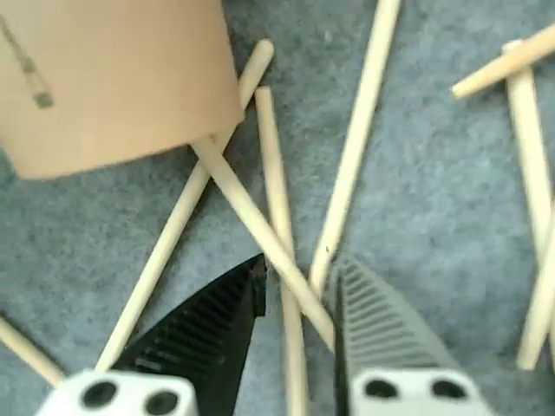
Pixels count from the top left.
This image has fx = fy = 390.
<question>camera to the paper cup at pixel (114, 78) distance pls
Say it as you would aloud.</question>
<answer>Three inches.</answer>
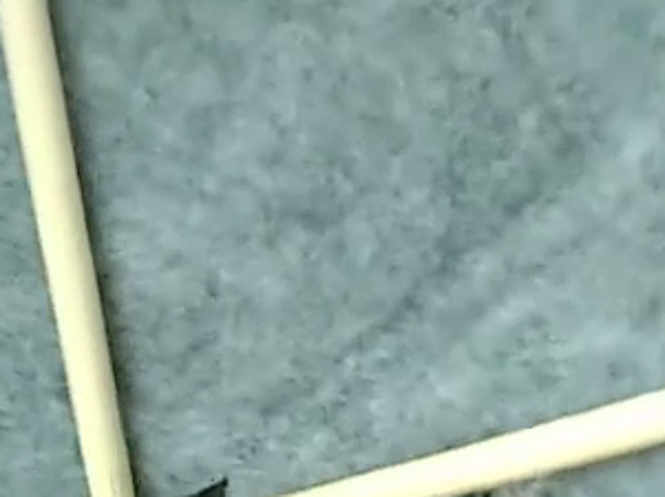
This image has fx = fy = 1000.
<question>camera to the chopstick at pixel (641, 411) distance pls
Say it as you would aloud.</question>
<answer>Four inches.</answer>
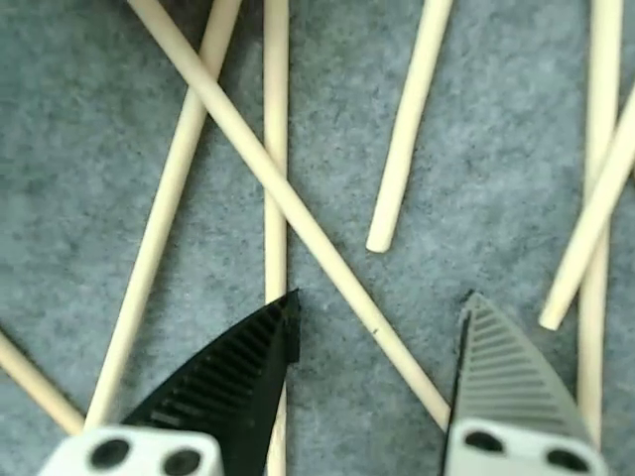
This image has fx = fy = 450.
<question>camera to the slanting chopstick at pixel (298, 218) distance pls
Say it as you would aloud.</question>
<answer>Five inches.</answer>
